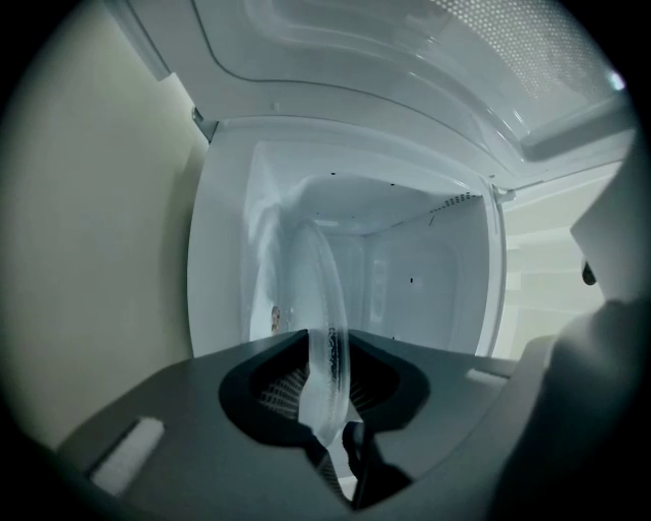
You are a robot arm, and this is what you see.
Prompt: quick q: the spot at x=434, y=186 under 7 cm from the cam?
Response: no

